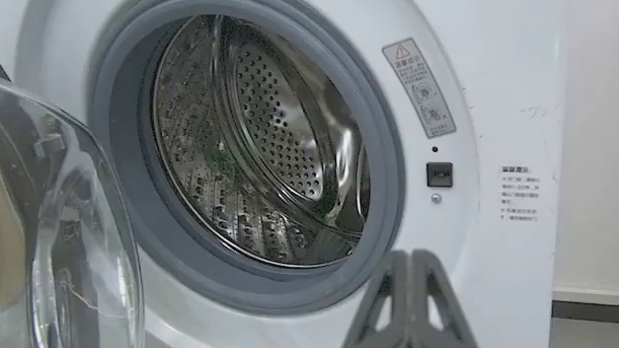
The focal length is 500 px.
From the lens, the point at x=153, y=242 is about 58.0 cm away.
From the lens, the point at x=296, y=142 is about 89.0 cm away.
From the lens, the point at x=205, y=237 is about 63.2 cm away.
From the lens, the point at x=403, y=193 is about 43.8 cm away.
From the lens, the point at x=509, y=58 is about 34.5 cm away.
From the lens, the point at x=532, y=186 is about 36.5 cm away.
